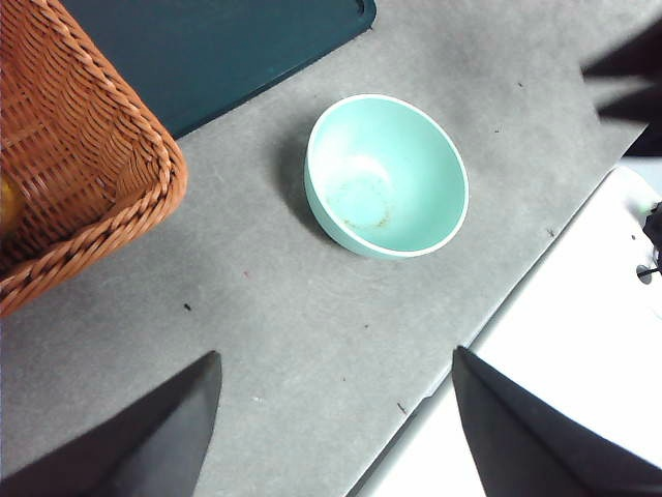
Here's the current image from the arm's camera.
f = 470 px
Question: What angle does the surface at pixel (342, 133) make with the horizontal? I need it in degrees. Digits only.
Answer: 72

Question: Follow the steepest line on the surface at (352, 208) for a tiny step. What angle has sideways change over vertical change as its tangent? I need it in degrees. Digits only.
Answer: 86

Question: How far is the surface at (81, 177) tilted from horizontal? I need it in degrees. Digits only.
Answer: 2

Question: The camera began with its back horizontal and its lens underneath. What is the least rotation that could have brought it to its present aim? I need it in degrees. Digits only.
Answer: 27

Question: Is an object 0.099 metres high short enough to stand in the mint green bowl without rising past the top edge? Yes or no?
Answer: no

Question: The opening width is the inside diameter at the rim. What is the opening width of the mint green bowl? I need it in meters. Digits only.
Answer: 0.113

